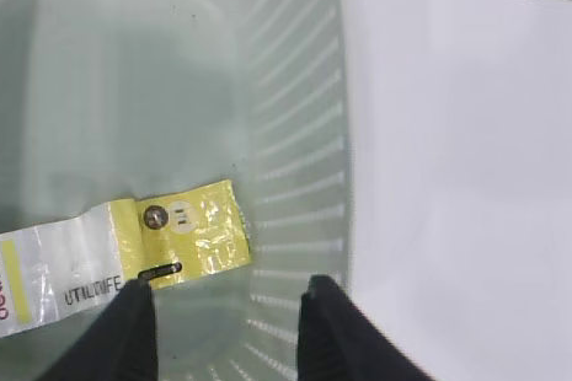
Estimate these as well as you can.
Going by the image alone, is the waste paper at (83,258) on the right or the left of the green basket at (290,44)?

left

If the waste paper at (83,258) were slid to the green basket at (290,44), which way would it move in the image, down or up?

up

